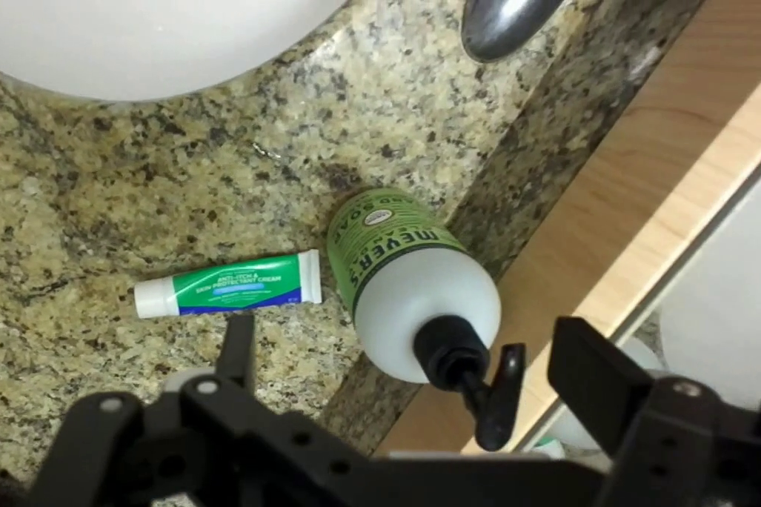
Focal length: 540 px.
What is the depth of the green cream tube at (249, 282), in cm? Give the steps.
Actual size ≈ 11.5 cm
Endpoints: (134, 294), (319, 276)
Apparent size = sqrt((319 - 134)^2 + (294 - 276)^2) = 186 px
Distance from the camera = focal length * actual size / apparent size = 540 * 11.5 / 186 = 33.4 cm
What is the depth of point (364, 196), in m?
0.319
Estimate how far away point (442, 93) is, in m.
0.318
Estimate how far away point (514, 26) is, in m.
0.301
